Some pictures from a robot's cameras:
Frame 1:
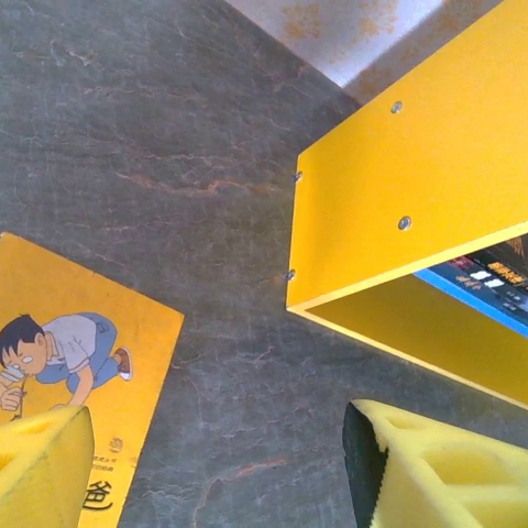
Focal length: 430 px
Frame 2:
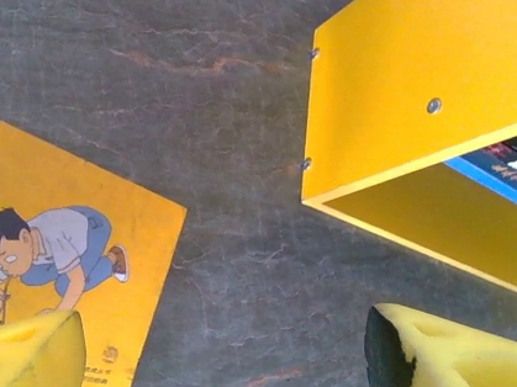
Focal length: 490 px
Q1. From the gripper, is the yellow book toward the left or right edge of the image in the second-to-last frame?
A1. Left

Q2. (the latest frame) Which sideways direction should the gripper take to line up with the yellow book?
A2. Left

